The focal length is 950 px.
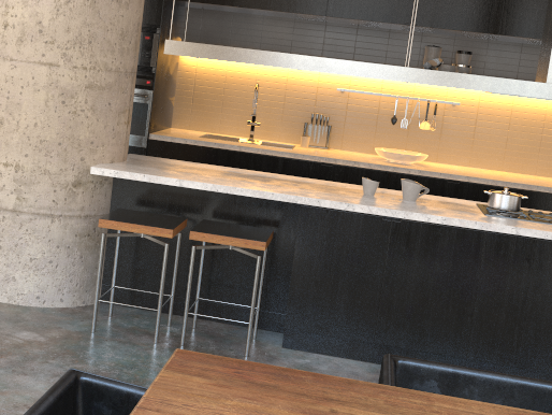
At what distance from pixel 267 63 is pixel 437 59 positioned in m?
3.51

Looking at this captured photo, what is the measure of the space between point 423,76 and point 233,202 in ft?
4.68

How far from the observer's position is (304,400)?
2.85 metres

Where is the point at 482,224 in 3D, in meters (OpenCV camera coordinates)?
(1.19, 0.09, 5.71)

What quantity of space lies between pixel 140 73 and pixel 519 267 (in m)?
4.17

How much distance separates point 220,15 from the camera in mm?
9418

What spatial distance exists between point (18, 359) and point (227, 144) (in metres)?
3.94

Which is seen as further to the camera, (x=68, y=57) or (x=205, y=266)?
(x=205, y=266)

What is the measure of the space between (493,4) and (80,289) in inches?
171

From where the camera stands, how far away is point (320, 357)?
5.86 metres

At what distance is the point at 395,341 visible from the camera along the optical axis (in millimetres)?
5852

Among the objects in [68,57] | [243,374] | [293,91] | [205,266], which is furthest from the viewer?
[293,91]

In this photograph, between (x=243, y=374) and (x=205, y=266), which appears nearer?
(x=243, y=374)

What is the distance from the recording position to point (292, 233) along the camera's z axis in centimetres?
616

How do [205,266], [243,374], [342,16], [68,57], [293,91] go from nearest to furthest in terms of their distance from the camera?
[243,374] < [68,57] < [205,266] < [342,16] < [293,91]

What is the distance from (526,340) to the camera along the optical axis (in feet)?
19.0

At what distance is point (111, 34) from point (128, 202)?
1106mm

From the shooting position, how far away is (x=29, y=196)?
591 centimetres

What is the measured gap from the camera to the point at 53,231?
598 centimetres

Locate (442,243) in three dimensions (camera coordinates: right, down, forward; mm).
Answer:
(974, 209, 5746)

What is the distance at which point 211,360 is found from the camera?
3087mm

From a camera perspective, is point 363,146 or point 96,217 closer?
point 96,217

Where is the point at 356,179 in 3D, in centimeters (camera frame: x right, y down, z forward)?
(70, -25, 850)
